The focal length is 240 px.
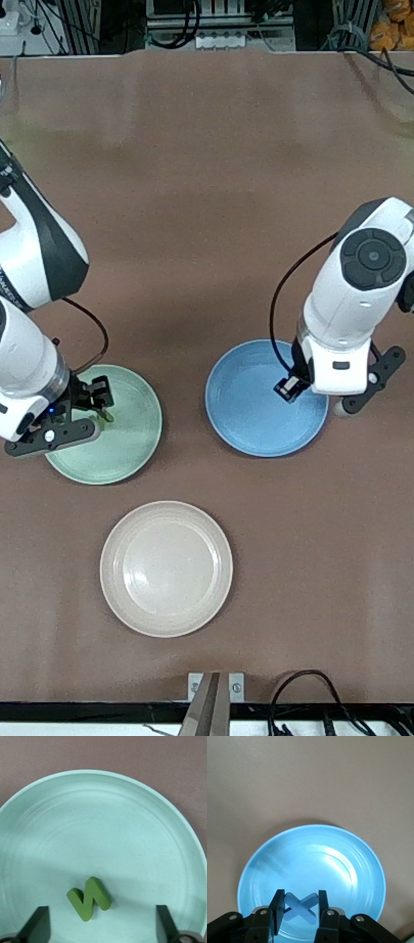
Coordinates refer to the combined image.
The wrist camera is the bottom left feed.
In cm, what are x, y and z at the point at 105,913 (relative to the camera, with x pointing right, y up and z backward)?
(0.2, -6.7, -21.8)

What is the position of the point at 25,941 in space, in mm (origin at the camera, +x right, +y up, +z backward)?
(-38, -50, -122)

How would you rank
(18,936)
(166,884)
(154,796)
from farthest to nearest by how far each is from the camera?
(166,884)
(154,796)
(18,936)

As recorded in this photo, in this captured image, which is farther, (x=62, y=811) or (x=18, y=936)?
(x=62, y=811)

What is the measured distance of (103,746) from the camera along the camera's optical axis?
0.20m

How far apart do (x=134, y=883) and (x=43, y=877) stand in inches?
3.30

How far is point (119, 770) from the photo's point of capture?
0.20 metres

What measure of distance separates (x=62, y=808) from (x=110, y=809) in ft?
0.14

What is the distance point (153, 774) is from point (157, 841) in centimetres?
5.8

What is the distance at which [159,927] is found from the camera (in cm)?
13.7

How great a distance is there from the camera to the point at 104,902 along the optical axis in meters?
0.21

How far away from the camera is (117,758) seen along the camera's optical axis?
203mm

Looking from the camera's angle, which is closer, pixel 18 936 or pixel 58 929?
pixel 18 936

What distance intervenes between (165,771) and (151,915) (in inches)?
4.97

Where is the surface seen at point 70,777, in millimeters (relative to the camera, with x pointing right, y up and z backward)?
(-27, 50, -190)

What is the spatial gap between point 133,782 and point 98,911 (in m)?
0.12

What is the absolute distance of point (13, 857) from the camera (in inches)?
8.72

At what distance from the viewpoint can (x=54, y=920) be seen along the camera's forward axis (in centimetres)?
22.8

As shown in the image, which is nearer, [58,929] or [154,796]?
[154,796]

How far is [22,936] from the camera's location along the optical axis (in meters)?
0.12

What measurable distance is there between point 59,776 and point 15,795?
0.04 m

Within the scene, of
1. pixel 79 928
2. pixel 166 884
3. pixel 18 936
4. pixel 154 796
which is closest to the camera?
pixel 18 936

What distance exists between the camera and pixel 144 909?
0.21 meters
